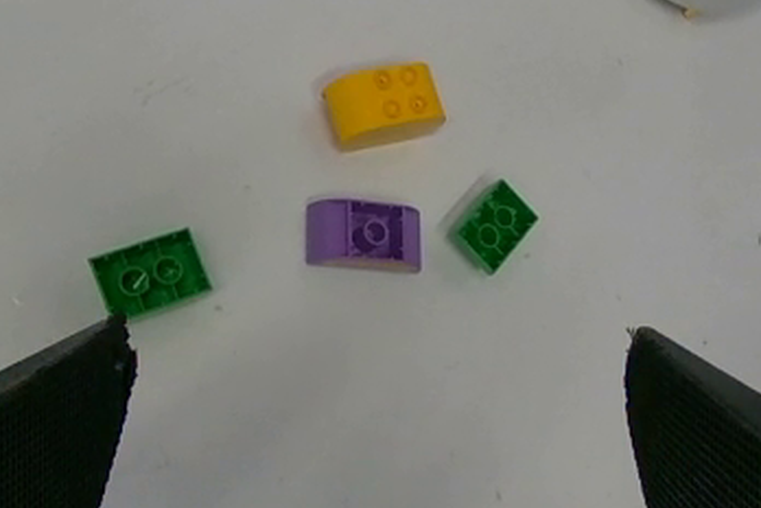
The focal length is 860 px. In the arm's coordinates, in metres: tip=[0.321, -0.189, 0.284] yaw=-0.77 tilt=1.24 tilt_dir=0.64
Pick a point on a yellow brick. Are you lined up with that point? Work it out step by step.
Yellow brick: at (379, 106)
Going straight down, the gripper lands at: (145, 447)
Gap right in the picture ~ 0.093 m
Gap up in the picture ~ 0.173 m
Picture right, in the arm's axes = (cos(yaw), sin(yaw)) = (cos(-0.77), sin(-0.77)) = (0.718, -0.696)
Picture up, in the arm's axes = (-sin(yaw), cos(yaw)) = (0.696, 0.718)
Move = gap right * picture right + gap up * picture up = 0.093 * (0.718, -0.696) + 0.173 * (0.696, 0.718) = (0.187, 0.059) m
Target = tip + move = (0.321, -0.189) + (0.187, 0.059) = (0.508, -0.130) m
Length of the move = sqrt(0.187**2 + 0.059**2) = 0.196 m
Lined up (within 0.02 m)? 0.196 >= 0.02, so no
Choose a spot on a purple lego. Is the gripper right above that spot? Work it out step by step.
Purple lego: at (359, 233)
Going straight down, the gripper lands at: (145, 447)
Gap right in the picture ~ 0.092 m
Gap up in the picture ~ 0.110 m
Picture right, in the arm's axes = (cos(yaw), sin(yaw)) = (cos(-0.77), sin(-0.77)) = (0.718, -0.696)
Picture up, in the arm's axes = (-sin(yaw), cos(yaw)) = (0.696, 0.718)
Move = gap right * picture right + gap up * picture up = 0.092 * (0.718, -0.696) + 0.110 * (0.696, 0.718) = (0.143, 0.015) m
Target = tip + move = (0.321, -0.189) + (0.143, 0.015) = (0.464, -0.174) m
Length of the move = sqrt(0.143**2 + 0.015**2) = 0.144 m
Lined up (within 0.02 m)? 0.144 >= 0.02, so no
